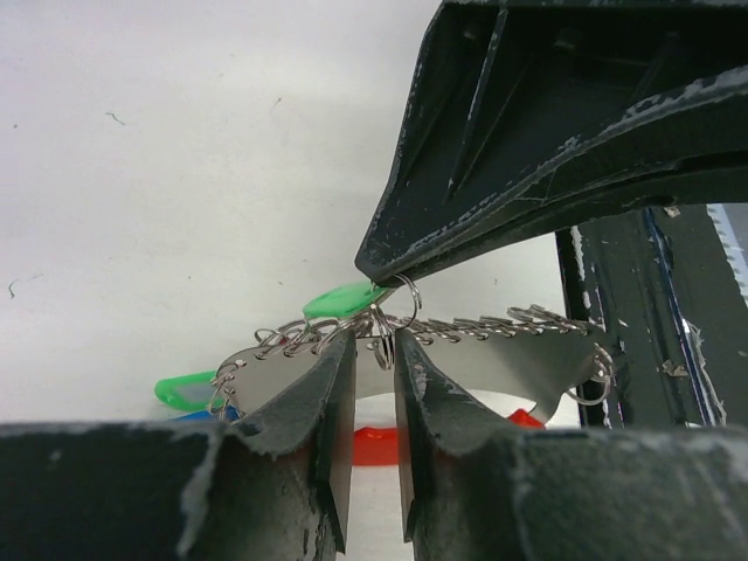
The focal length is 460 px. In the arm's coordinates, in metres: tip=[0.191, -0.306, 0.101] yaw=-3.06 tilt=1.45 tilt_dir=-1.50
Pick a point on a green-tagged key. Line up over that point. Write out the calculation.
Green-tagged key: at (352, 298)
Where the gripper would land: (373, 339)
Offset right in the picture ≈ -0.007 m
Offset up in the picture ≈ 0.010 m
Picture right, in the arm's axes = (cos(yaw), sin(yaw)) = (cos(-3.06), sin(-3.06)) = (-0.997, -0.082)
Picture up, in the arm's axes = (-sin(yaw), cos(yaw)) = (0.082, -0.997)
Move = offset right · picture right + offset up · picture up = -0.007 · (-0.997, -0.082) + 0.010 · (0.082, -0.997) = (0.008, -0.009) m
Goal = tip + move = (0.191, -0.306) + (0.008, -0.009) = (0.199, -0.315) m
Distance to move = √(0.008² + (-0.009)²) = 0.012 m
Lined up already (within 0.02 m)? 0.012 < 0.02, so yes
